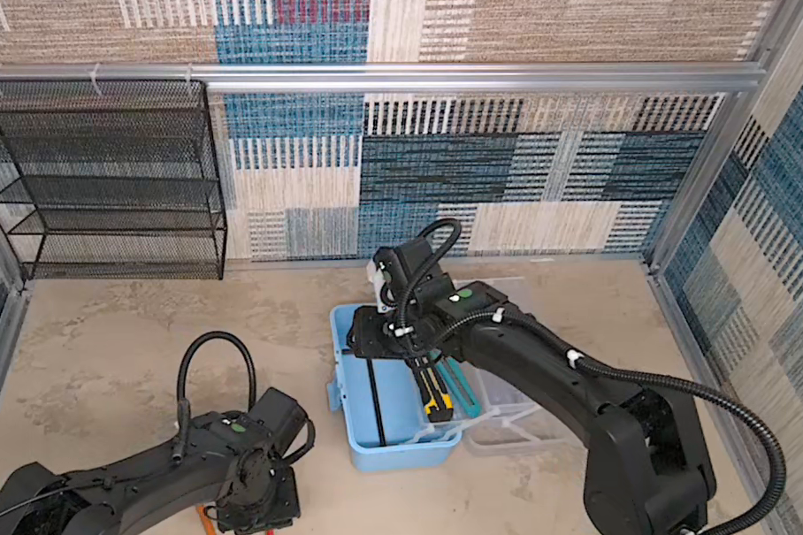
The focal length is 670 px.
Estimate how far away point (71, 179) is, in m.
1.127
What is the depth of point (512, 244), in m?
1.264
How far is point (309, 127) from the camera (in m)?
1.063
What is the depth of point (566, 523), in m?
0.923
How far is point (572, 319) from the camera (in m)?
1.152
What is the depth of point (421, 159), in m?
1.117
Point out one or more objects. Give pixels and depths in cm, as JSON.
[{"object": "black wire mesh shelf", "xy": [78, 179], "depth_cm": 112.5}]
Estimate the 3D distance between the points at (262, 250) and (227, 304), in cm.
13.5
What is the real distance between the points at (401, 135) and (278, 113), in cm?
20.1
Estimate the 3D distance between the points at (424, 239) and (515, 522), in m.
0.430
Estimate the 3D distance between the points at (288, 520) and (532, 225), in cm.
72.4
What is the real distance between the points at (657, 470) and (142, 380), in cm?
77.3
